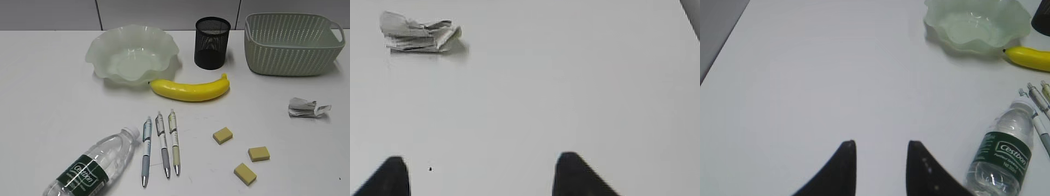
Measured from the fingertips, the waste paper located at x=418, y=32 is 0.328 metres away.
